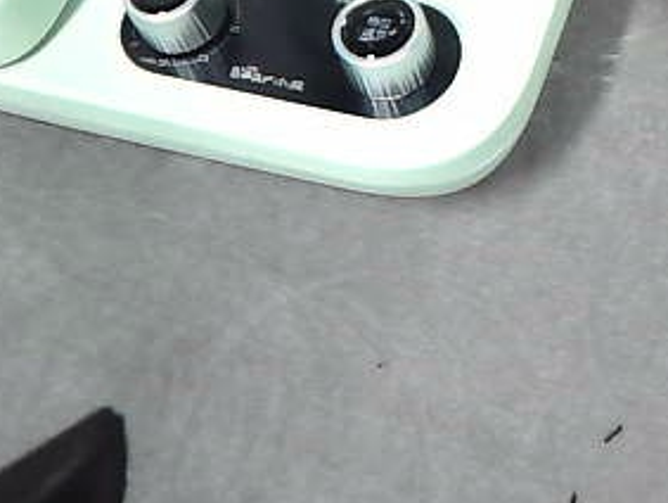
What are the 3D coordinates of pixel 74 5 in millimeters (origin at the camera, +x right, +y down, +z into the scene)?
(-101, -96, 423)

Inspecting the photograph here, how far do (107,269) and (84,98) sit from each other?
7.0 cm

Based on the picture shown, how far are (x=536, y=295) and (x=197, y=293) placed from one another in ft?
0.428

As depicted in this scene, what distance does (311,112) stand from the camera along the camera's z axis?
37.4 centimetres

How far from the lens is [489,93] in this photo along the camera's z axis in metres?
0.360

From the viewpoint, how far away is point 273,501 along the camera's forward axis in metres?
0.376

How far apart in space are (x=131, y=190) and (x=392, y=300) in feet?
0.409

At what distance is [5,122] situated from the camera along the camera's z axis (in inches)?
18.94

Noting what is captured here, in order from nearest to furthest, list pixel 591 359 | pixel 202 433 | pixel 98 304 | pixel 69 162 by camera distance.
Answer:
1. pixel 591 359
2. pixel 202 433
3. pixel 98 304
4. pixel 69 162

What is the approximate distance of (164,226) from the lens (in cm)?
43.6

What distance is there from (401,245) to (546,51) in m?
0.091

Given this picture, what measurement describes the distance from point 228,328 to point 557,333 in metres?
0.123

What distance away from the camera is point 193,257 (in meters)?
0.427

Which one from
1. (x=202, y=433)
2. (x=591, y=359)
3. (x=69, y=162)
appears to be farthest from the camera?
(x=69, y=162)

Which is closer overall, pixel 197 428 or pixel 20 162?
pixel 197 428

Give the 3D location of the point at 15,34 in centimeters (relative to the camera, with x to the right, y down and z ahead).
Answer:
(-11.9, -8.2, 40.8)

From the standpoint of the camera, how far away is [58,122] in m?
0.432

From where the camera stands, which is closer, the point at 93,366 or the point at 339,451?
the point at 339,451

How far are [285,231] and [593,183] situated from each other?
12.1cm

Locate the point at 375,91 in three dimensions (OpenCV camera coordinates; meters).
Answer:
(0.014, -0.055, 0.364)

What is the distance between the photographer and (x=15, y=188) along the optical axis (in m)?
0.463

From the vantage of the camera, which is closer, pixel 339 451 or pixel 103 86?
pixel 339 451

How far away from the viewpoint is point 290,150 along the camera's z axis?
37.5 centimetres
